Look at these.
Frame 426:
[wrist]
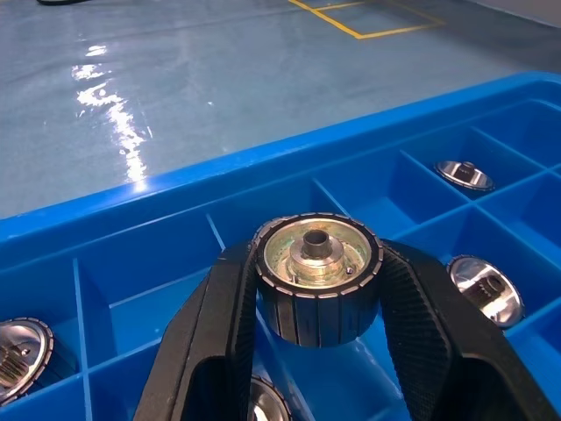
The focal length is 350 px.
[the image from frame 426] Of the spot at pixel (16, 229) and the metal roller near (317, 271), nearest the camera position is the metal roller near (317, 271).
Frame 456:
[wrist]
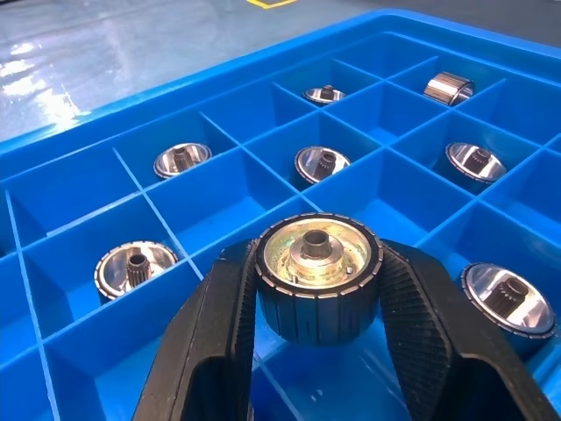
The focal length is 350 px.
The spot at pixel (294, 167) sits 18.6 centimeters from the camera.
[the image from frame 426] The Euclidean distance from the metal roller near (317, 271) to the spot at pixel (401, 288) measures 1.9 centimeters.
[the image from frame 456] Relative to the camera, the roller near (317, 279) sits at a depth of 8.5 centimeters.
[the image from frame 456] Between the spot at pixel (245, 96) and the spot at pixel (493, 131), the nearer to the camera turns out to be the spot at pixel (493, 131).
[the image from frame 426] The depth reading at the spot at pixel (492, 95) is 20.0 centimeters.
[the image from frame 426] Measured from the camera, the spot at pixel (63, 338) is 14.9 centimeters away.
